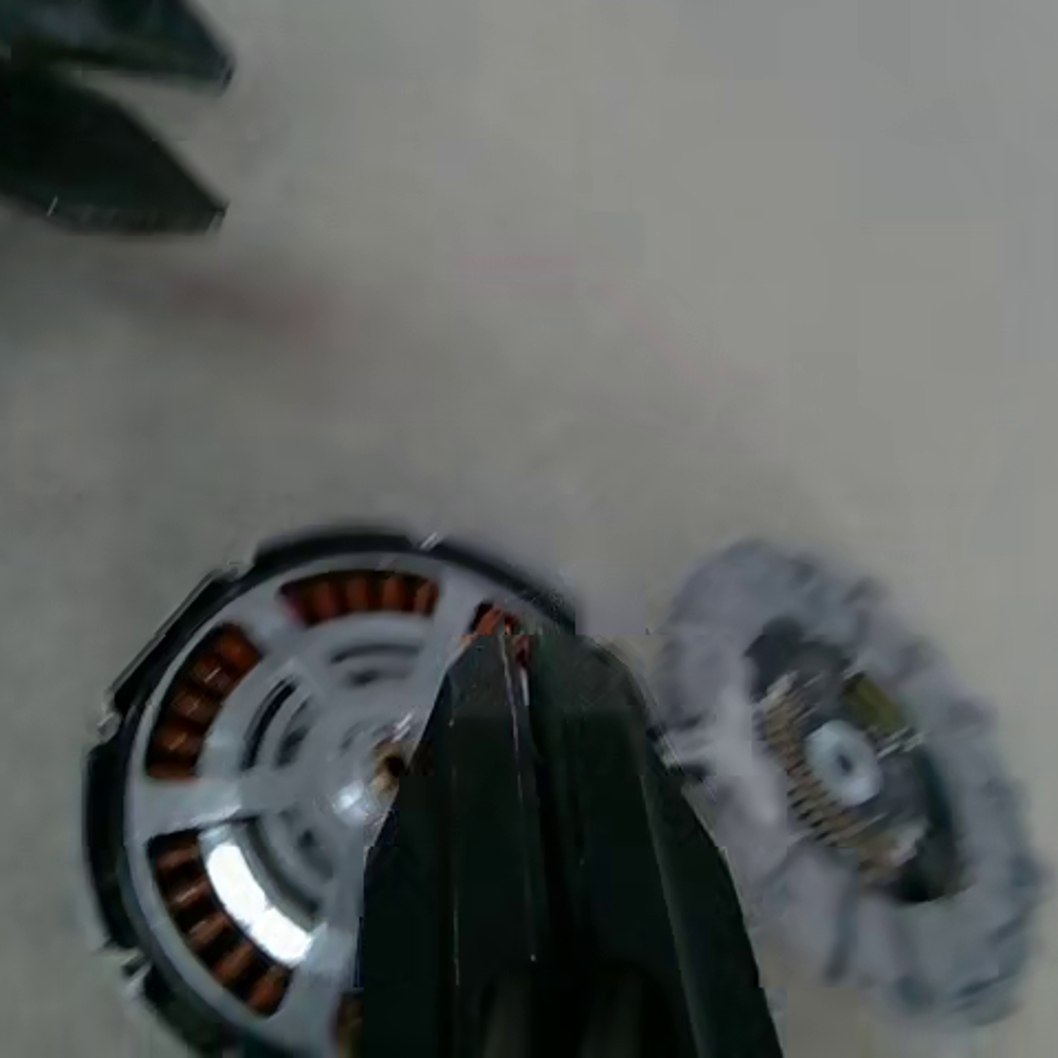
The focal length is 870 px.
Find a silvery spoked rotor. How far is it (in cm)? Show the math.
Position in the image: (307, 761)
Opposite edges: (145, 1005), (412, 536)
Size in the image = √((412 − 145)² + (1005 − 536)²) = 540 px
True size ≈ 8.0 cm
Depth = focal length × true size ÷ size in the image = 870 × 8.0 ÷ 540 = 12.9 cm
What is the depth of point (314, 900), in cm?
11.2
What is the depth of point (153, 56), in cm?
15.7
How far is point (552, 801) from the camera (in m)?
0.070
